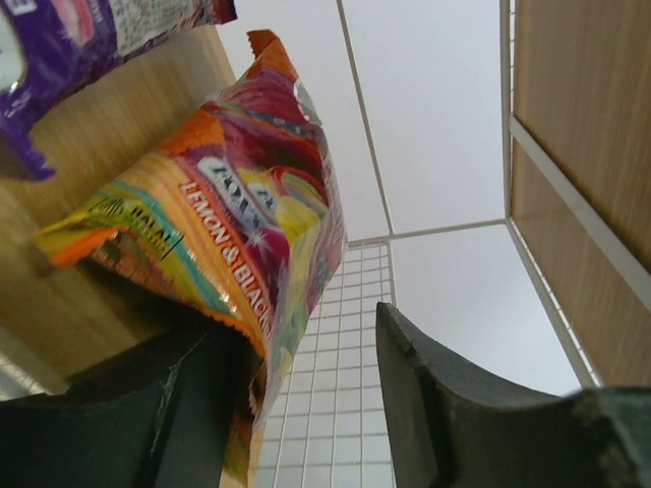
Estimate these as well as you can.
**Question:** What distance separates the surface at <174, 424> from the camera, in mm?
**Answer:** 80 mm

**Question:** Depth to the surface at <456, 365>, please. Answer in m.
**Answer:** 0.088 m

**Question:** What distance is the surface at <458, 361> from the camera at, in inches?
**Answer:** 3.5 in

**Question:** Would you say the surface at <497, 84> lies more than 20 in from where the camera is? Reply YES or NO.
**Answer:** NO

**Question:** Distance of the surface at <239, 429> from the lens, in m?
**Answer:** 0.127 m

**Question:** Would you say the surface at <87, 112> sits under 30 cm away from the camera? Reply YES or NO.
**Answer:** YES

